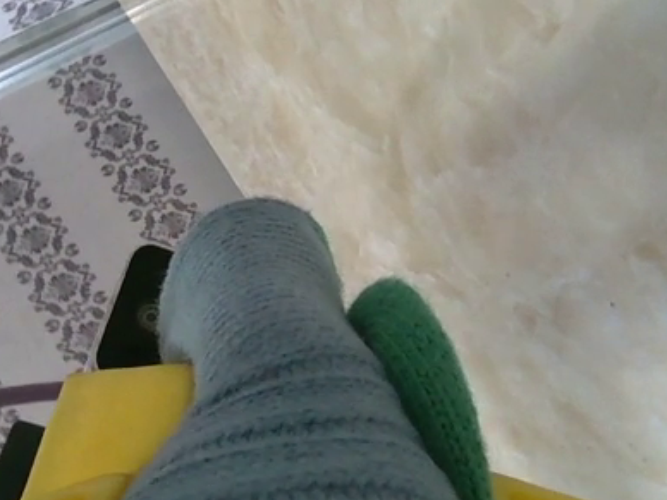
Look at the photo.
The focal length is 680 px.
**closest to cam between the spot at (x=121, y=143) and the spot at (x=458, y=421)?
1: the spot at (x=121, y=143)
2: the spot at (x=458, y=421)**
2

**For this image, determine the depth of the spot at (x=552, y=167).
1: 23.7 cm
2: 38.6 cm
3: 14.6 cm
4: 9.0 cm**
1

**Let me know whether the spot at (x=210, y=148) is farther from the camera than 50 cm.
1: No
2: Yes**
2

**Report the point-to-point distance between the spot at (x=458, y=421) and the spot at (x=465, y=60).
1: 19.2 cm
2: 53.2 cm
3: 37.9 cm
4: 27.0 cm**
1

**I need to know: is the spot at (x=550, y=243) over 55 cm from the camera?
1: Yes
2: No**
2

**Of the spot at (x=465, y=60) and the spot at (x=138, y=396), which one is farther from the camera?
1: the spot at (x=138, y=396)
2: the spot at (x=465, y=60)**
2

